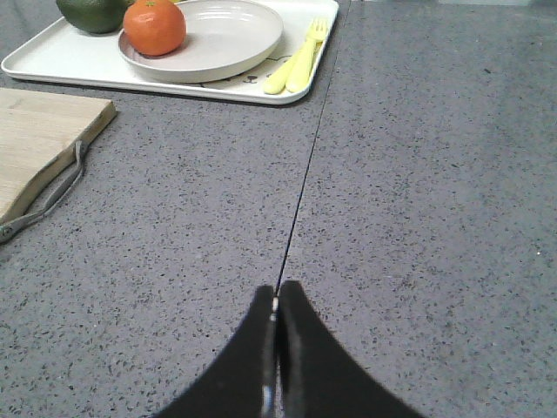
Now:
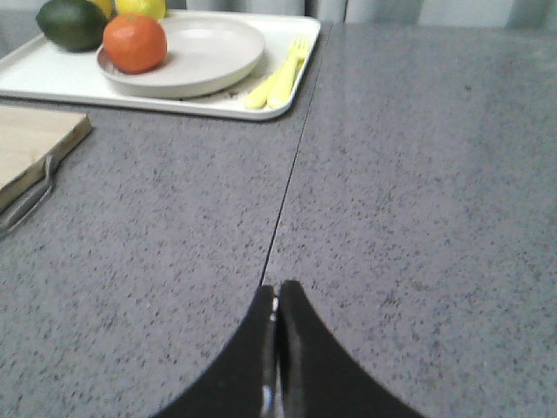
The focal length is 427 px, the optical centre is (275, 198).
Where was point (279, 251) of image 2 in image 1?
[300, 235]
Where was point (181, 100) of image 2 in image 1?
[201, 85]
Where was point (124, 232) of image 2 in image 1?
[154, 215]
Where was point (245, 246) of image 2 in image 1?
[268, 229]
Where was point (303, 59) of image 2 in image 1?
[321, 41]
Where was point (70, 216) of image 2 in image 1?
[102, 199]
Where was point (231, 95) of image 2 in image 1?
[250, 78]
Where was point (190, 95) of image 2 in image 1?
[209, 80]
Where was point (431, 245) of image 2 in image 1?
[446, 230]
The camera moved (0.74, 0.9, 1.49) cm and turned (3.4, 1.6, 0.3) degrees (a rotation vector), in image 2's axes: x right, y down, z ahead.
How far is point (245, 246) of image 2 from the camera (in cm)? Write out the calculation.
Same point in image 1: (268, 229)
Lens distortion: small
Corrected for the turn = (268, 229) rotated by (-3.4, -1.6, -0.3) degrees = (256, 255)
Parallax in x = 256 - 245 = 11 px
Pixels from centre = 256 - 275 = -19 px
Depth = (focal length * move right - pixels from centre * move ahead) / parallax = (427 * 0.74 - (-19) * 1.49) / 11 = (315.98 - (-28.31)) / 11 = 344.29 / 11 = 31.3 cm
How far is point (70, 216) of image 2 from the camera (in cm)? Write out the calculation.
Same point in image 1: (102, 199)
Lens distortion: small
Corrected for the turn = (102, 199) rotated by (-3.4, -1.6, -0.3) degrees = (88, 225)
Parallax in x = 88 - 70 = 18 px
Pixels from centre = 88 - 275 = -187 px
Depth = (focal length * move right - pixels from centre * move ahead) / parallax = (427 * 0.74 - (-187) * 1.49) / 18 = (315.98 - (-278.63)) / 18 = 594.61 / 18 = 33.0 cm
